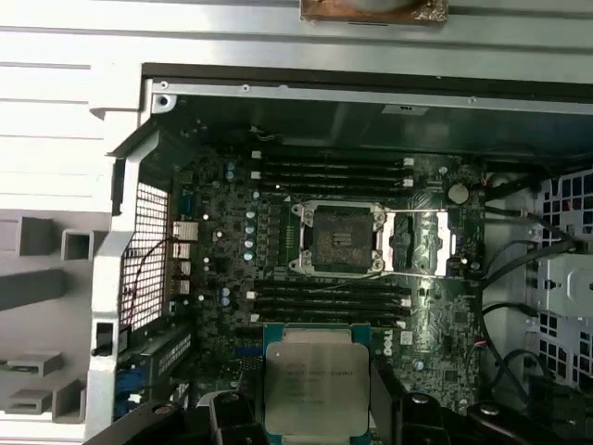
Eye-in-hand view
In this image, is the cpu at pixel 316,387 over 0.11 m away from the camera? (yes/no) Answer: Yes.
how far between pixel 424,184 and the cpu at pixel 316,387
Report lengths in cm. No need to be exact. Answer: 27 cm.
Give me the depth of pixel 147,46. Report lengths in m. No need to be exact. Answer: 0.40 m.
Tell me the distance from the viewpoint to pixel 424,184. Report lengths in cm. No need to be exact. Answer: 37 cm.
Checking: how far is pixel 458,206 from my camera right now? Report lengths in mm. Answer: 369 mm.
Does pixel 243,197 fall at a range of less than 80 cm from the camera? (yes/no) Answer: Yes.
